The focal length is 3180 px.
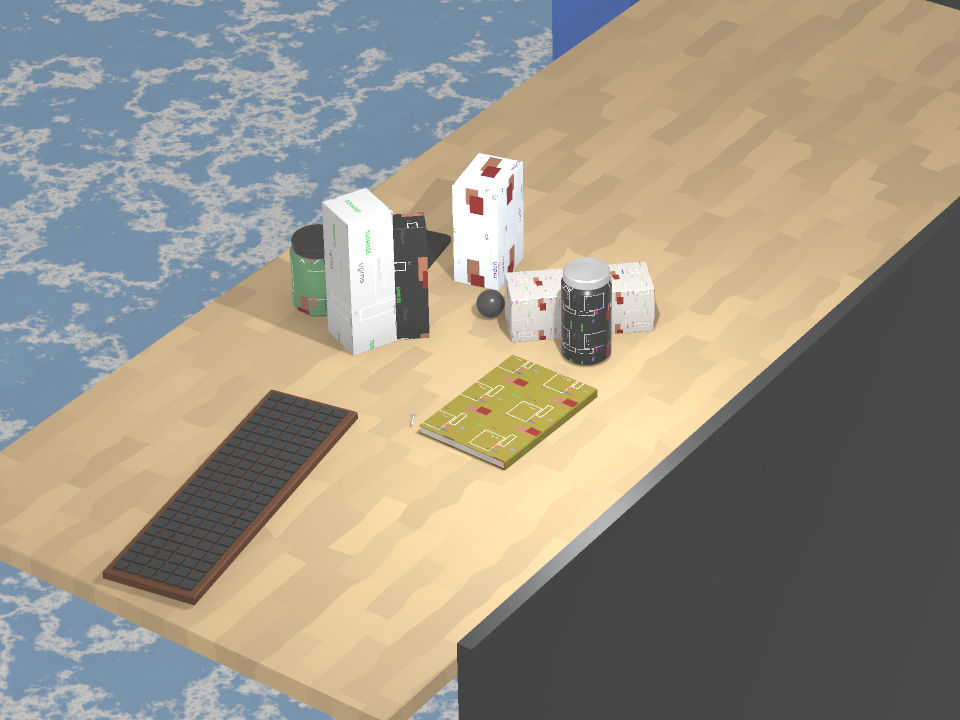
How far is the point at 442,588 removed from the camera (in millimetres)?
3905

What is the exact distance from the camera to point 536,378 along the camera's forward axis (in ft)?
13.96

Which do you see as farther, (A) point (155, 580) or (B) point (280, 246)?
(B) point (280, 246)

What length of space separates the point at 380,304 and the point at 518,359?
0.20 m

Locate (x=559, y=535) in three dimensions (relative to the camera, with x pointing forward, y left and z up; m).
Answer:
(3.990, -0.100, -0.220)

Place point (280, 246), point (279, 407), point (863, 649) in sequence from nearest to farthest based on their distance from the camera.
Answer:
point (279, 407) → point (863, 649) → point (280, 246)

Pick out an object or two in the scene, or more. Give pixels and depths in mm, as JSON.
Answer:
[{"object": "jar", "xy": [586, 311], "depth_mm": 4247}]

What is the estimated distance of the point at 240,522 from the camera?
399.4cm

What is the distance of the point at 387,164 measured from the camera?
6569 millimetres

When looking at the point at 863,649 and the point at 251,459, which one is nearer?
the point at 251,459

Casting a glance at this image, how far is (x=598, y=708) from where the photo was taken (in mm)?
3842

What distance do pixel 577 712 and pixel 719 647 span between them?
0.34 m

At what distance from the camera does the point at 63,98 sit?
268.50 inches

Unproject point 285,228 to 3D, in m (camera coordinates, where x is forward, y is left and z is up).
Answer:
(6.367, 0.389, 0.263)

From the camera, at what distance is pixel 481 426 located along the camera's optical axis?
13.669ft

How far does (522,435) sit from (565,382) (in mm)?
134

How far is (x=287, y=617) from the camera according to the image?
3.86m

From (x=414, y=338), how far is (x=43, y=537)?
0.64 m
